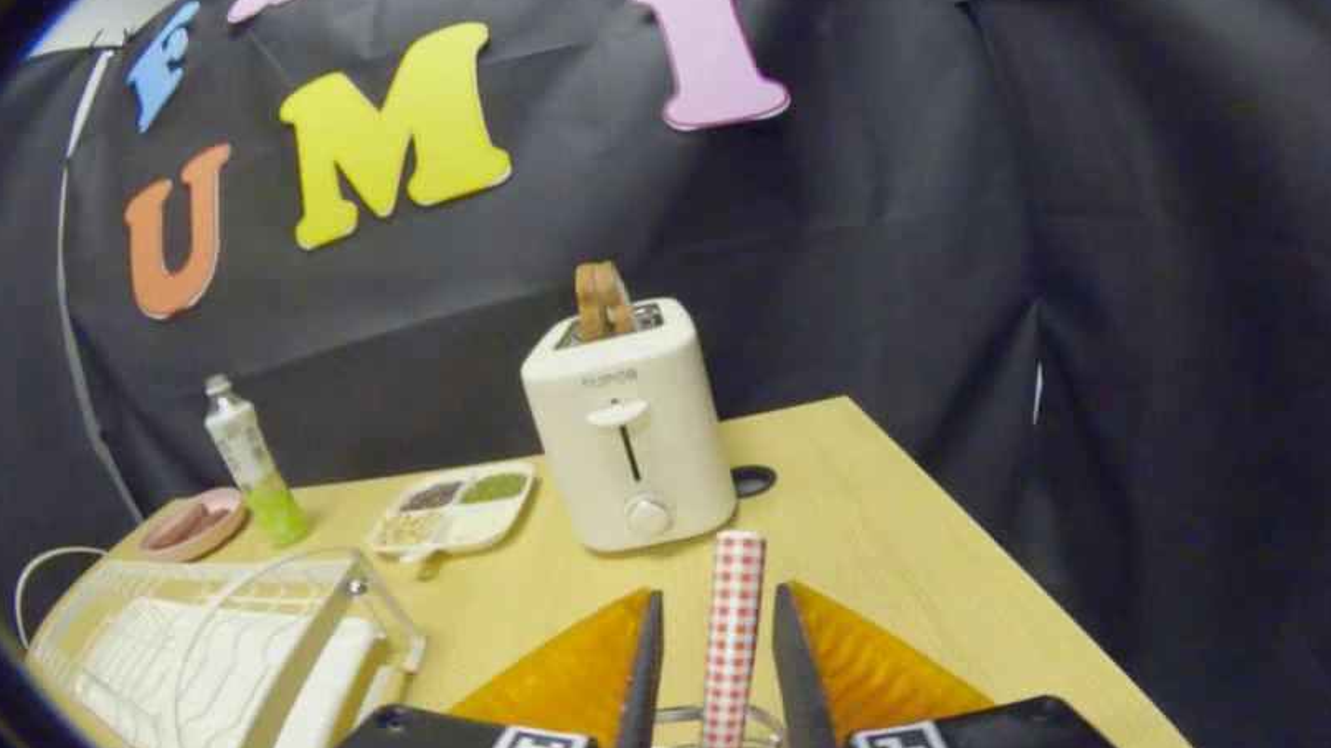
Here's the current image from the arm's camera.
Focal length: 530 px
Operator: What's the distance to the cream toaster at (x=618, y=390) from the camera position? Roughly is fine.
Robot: 32 centimetres
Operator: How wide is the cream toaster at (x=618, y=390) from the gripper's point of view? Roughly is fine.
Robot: 11 centimetres
